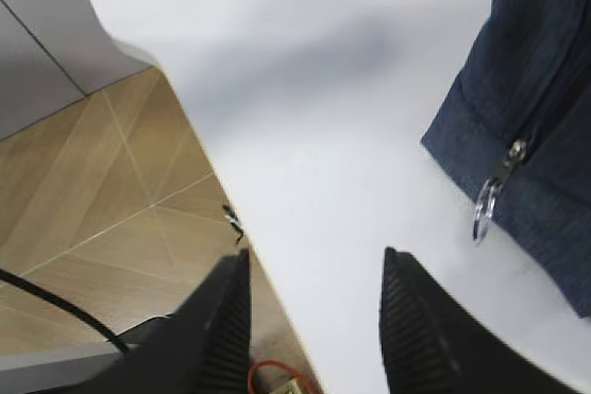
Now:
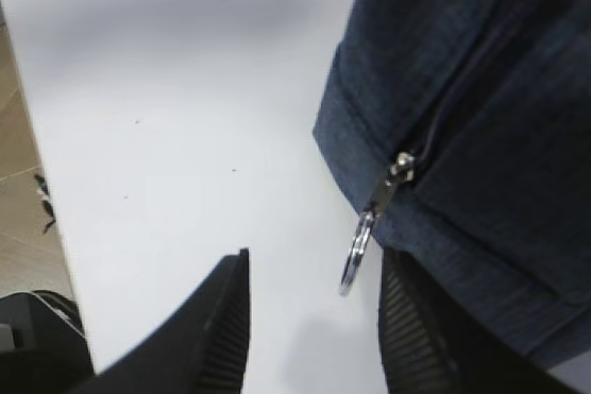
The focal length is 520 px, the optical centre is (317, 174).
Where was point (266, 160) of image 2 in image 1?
[384, 171]
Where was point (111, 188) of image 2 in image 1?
[277, 207]
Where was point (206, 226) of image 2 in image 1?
[350, 226]
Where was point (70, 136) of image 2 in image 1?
[241, 174]
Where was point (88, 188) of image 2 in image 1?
[262, 209]
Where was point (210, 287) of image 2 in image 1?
on the gripper
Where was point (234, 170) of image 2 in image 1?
[362, 182]
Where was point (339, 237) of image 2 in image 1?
[451, 221]
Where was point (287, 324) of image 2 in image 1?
hidden
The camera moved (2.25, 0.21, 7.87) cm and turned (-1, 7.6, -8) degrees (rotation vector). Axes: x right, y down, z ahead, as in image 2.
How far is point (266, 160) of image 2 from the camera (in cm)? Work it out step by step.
Same point in image 1: (384, 171)
Lens distortion: small
With the camera's turn undone = (384, 171) rotated by (1, -7.6, 8) degrees = (315, 166)
Parallax in x = 315 - 266 = 49 px
Pixels from centre = 315 - 317 = -2 px
Depth = (focal length * move right - pixels from centre * move ahead) / parallax = (520 * 2.25 - (-2) * 7.87) / 49 = (1170 - (-15.74)) / 49 = 1185.74 / 49 = 24.2 cm
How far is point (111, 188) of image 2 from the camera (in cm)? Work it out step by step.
Same point in image 1: (277, 207)
Lens distortion: small
With the camera's turn undone = (277, 207) rotated by (1, -7.6, 8) degrees = (203, 188)
Parallax in x = 203 - 111 = 92 px
Pixels from centre = 203 - 317 = -114 px
Depth = (focal length * move right - pixels from centre * move ahead) / parallax = (520 * 2.25 - (-114) * 7.87) / 92 = (1170 - (-897.18)) / 92 = 2067.18 / 92 = 22.5 cm
